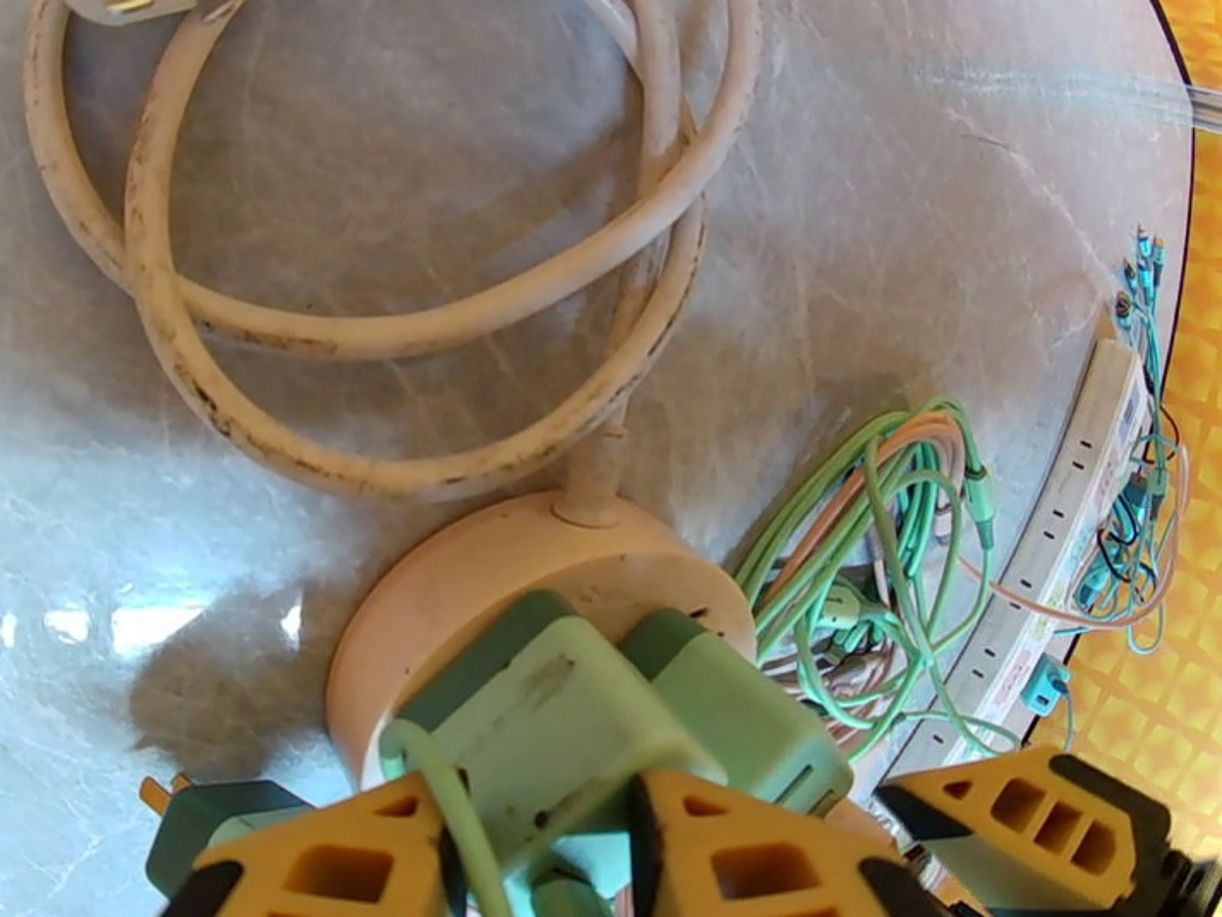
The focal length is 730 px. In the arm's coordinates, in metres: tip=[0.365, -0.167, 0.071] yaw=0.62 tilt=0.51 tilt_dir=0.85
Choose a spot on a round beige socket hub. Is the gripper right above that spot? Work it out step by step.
Round beige socket hub: at (623, 570)
Spot straight below the gripper: (556, 780)
Offset right in the picture ≈ 0.033 m
Offset up in the picture ≈ 0.006 m
Picture right, in the arm's axes = (cos(yaw), sin(yaw)) = (cos(0.62), sin(0.62)) = (0.814, 0.581)
Picture up, in the arm's axes = (-sin(yaw), cos(yaw)) = (-0.581, 0.814)
Move = offset right · picture right + offset up · picture up = 0.033 · (0.814, 0.581) + 0.006 · (-0.581, 0.814) = (0.023, 0.024) m
New position = tip + move = (0.365, -0.167) + (0.023, 0.024) = (0.388, -0.143) m
Distance to move = √(0.023² + 0.024²) = 0.033 m
Lined up (within 0.02 m)? 0.033 ≥ 0.02, so no
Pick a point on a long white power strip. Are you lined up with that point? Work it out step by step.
Long white power strip: at (1010, 639)
Spot straight below the gripper: (556, 780)
Offset right in the picture ≈ 0.309 m
Offset up in the picture ≈ -0.140 m (measured in the arm's xy plane; from this camera angle, the point appears above the landing spot)
Picture right, in the arm's axes = (cos(yaw), sin(yaw)) = (cos(0.62), sin(0.62)) = (0.814, 0.581)
Picture up, in the arm's axes = (-sin(yaw), cos(yaw)) = (-0.581, 0.814)
Move = offset right · picture right + offset up · picture up = 0.309 · (0.814, 0.581) + (-0.140) · (-0.581, 0.814) = (0.333, 0.066) m
New position = tip + move = (0.365, -0.167) + (0.333, 0.066) = (0.698, -0.101) m
Distance to move = √(0.333² + 0.066²) = 0.339 m
Lined up (within 0.02 m)? 0.339 ≥ 0.02, so no
